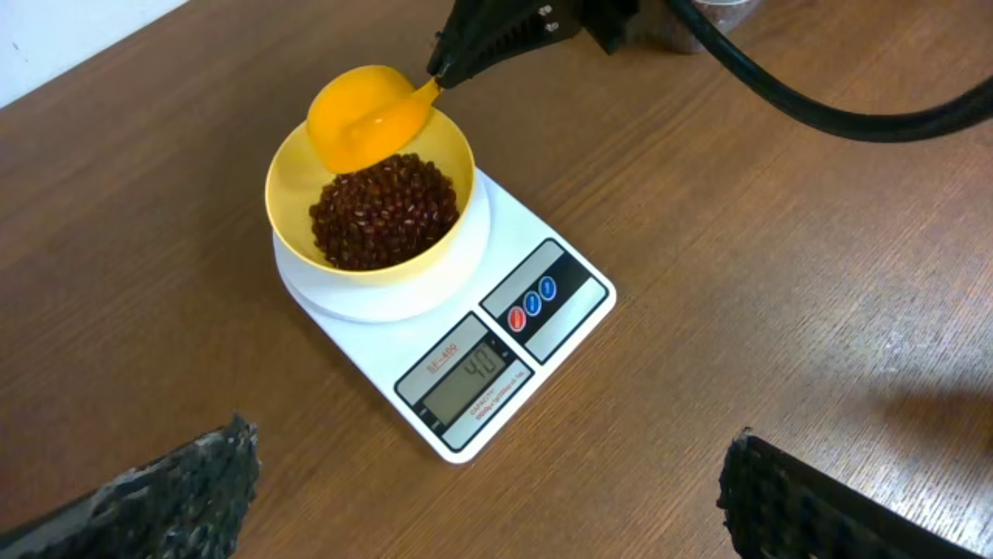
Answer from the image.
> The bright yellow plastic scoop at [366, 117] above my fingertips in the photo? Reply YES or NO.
YES
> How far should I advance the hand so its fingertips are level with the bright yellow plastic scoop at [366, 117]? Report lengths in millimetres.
197 millimetres
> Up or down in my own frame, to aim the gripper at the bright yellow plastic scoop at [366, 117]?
up
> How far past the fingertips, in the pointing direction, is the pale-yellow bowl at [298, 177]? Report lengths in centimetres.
23.2 centimetres
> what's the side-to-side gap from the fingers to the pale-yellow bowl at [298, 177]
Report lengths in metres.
0.121 metres left
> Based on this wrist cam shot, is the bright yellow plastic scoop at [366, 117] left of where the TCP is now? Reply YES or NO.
YES
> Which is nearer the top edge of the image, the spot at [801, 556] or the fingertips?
the fingertips
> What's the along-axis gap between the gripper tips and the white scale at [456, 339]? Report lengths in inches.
7.6 inches
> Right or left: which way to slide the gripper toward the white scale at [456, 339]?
left
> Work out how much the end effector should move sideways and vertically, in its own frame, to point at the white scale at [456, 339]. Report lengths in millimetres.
25 millimetres left and 98 millimetres down
